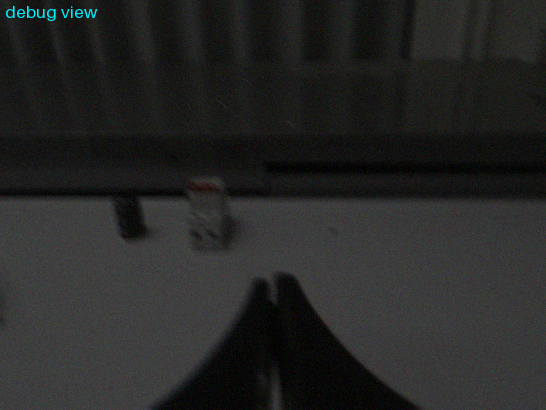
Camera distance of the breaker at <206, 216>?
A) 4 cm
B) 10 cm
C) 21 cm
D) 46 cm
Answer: D
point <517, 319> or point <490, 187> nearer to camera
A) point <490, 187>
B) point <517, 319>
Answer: B
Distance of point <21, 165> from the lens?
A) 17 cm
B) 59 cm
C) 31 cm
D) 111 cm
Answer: B
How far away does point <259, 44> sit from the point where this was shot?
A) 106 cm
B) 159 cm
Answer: A
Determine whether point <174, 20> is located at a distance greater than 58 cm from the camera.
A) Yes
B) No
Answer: A
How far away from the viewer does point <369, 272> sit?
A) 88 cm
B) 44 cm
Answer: B
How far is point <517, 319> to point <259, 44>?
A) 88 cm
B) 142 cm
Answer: A
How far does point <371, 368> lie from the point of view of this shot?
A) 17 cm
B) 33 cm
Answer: B
